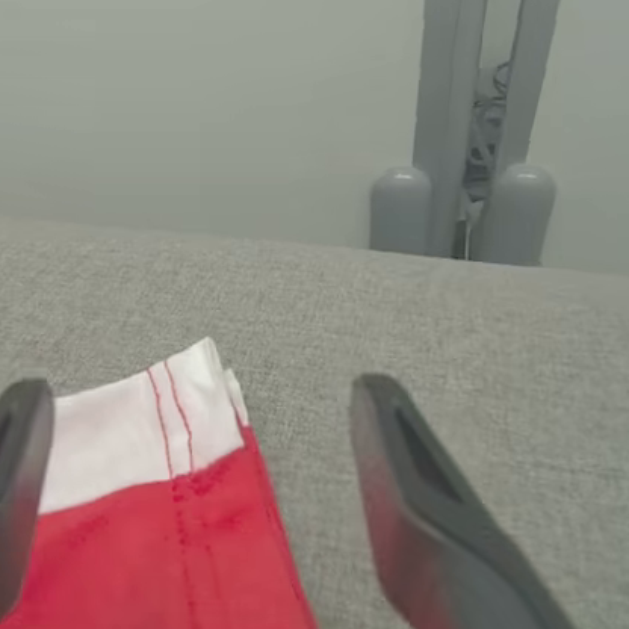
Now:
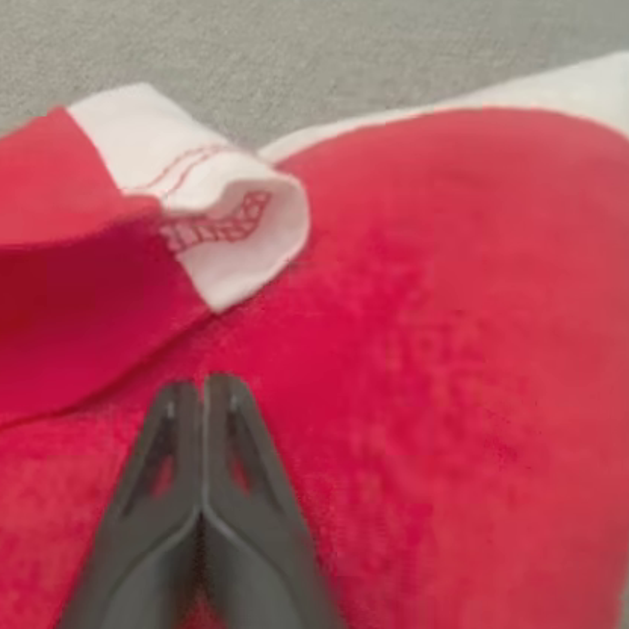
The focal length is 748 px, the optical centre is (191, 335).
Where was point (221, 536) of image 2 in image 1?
moved
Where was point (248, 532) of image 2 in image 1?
moved
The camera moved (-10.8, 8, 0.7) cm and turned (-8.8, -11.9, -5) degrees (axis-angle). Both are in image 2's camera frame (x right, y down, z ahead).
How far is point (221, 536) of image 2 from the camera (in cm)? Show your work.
Same point in image 1: it moved, so can't triangulate
Estimated depth ≈ 7.7 cm
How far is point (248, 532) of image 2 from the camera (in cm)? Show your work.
Same point in image 1: it moved, so can't triangulate
Estimated depth ≈ 7.7 cm
